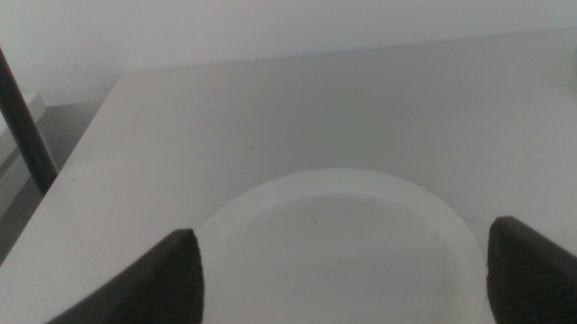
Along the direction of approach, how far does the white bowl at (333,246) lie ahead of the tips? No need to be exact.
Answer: 17 cm
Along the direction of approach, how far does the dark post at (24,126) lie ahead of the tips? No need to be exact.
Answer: 28 cm
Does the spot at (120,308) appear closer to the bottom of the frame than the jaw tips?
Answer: yes
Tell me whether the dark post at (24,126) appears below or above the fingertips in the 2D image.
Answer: above
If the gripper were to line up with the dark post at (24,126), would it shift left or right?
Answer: left
